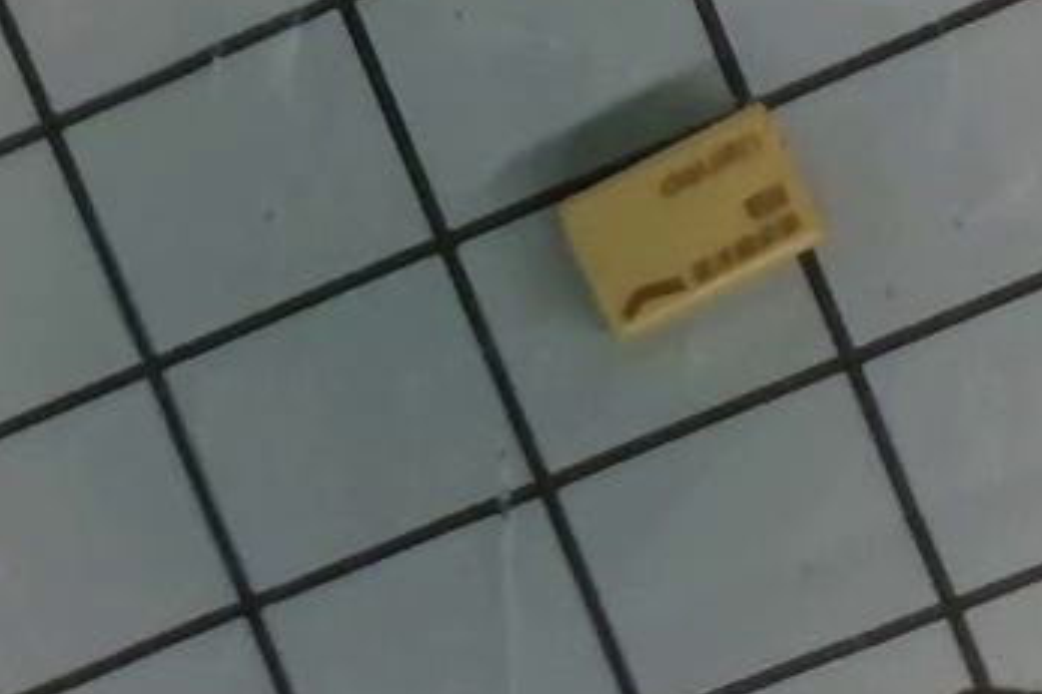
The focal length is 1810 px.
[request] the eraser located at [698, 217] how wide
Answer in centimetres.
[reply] 2.2 centimetres
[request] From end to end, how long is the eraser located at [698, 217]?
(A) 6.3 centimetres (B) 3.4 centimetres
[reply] B
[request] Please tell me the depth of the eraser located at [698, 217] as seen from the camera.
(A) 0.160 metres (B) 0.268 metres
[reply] B
